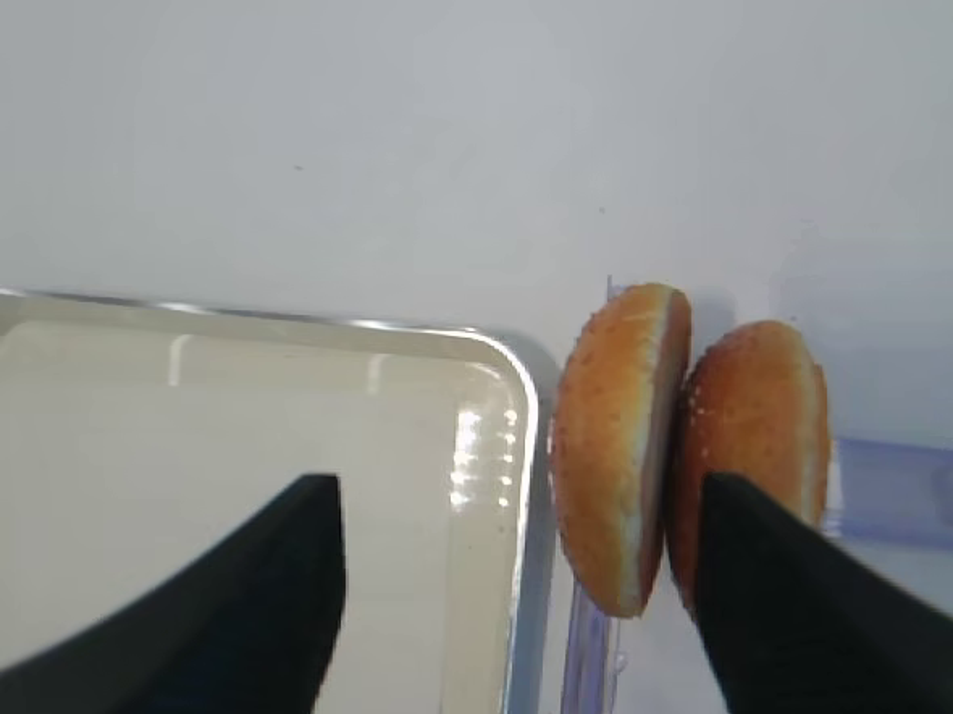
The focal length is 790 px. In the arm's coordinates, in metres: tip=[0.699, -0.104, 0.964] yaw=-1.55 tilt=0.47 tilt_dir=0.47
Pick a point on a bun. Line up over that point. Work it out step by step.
Bun: at (622, 378)
Where the gripper would land: (577, 480)
Error right in the image ≈ 0.011 m
Error up in the image ≈ 0.025 m
Image right, in the arm's axes = (cos(yaw), sin(yaw)) = (cos(-1.55), sin(-1.55)) = (0.021, -1.000)
Image up, in the arm's axes = (-sin(yaw), cos(yaw)) = (1.000, 0.021)
Move = error right × image right + error up × image up = 0.011 × (0.021, -1.000) + 0.025 × (1.000, 0.021) = (0.025, -0.010) m
Goal = tip + move = (0.699, -0.104) + (0.025, -0.010) = (0.724, -0.114) m
Length of the move = √(0.025² + (-0.010)²) = 0.027 m
Lined up before moving (within 0.02 m)? 0.027 ≥ 0.02, so no
